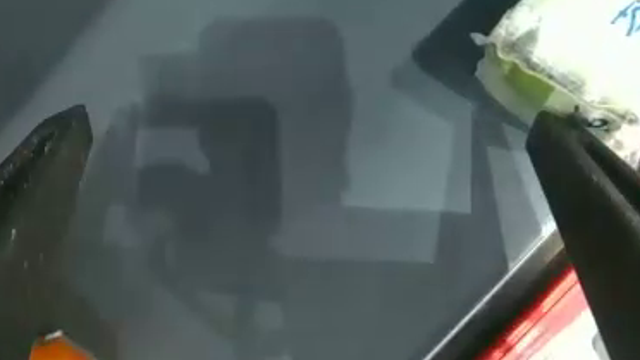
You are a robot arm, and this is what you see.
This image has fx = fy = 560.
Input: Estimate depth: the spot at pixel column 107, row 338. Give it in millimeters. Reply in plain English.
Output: The distance from the camera to the spot at pixel column 107, row 338 is 172 mm.
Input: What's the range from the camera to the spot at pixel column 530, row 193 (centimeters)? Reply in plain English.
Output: Measured from the camera, the spot at pixel column 530, row 193 is 15.2 cm away.
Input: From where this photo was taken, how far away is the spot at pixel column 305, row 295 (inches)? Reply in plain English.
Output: From the viewpoint of this photo, the spot at pixel column 305, row 295 is 6.3 in away.
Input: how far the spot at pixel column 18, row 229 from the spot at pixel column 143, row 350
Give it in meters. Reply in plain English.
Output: In the real scene, the spot at pixel column 18, row 229 and the spot at pixel column 143, row 350 are separated by 0.093 m, point to point.
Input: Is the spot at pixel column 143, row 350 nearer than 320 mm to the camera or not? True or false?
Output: True
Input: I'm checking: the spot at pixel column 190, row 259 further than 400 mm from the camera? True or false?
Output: False
